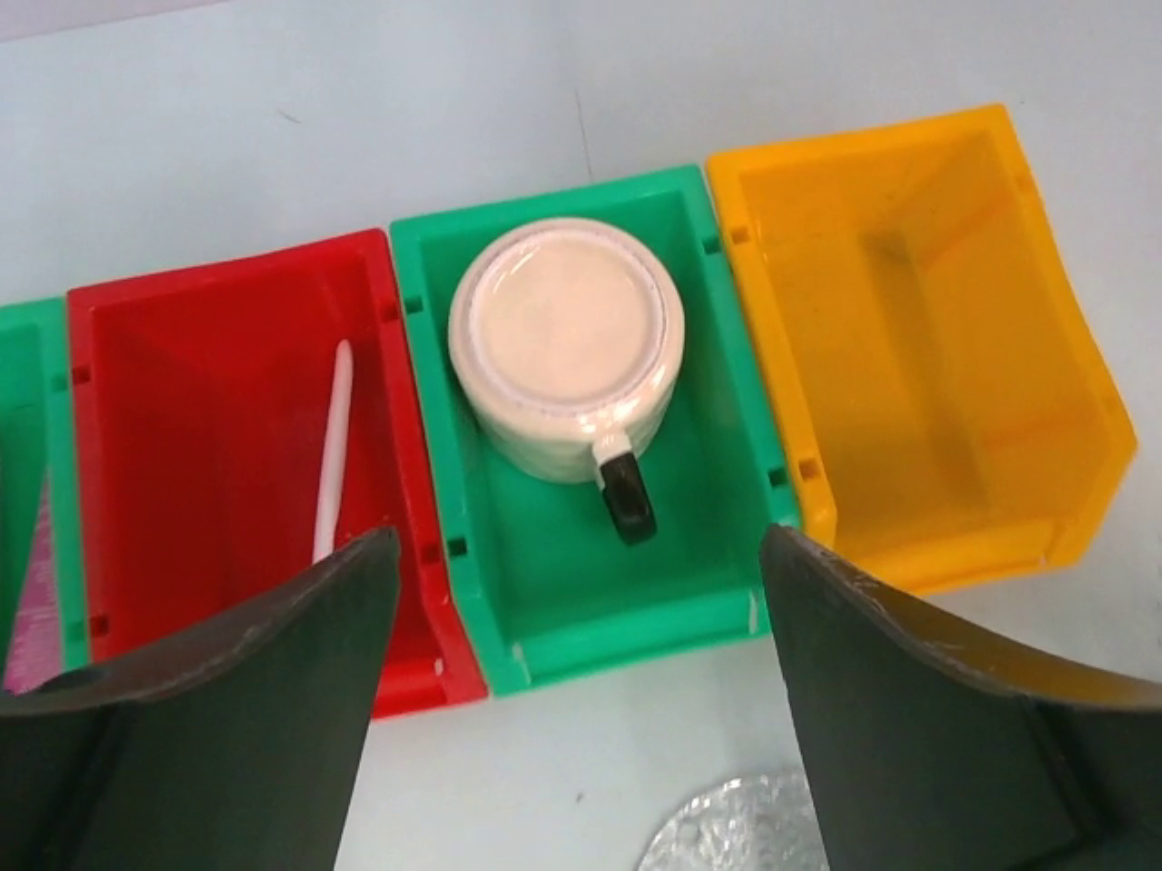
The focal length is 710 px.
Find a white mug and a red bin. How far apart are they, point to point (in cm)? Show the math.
White mug: at (567, 338), depth: about 25.1 cm
Red bin: at (200, 363), depth: about 32.2 cm
Gap across the image: about 16.9 cm
Depth gap = 32.2 - 25.1 = 7.1 cm
Distance = sqrt(gap across the image^2 + depth gap^2) = sqrt(16.9^2 + 7.1^2) = 18.3 cm
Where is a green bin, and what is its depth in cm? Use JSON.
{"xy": [545, 581], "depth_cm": 31.6}
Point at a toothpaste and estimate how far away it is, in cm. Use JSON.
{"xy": [39, 628], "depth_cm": 27.5}
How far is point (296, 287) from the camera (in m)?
0.281
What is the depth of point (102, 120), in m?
0.368
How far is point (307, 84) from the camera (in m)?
0.370
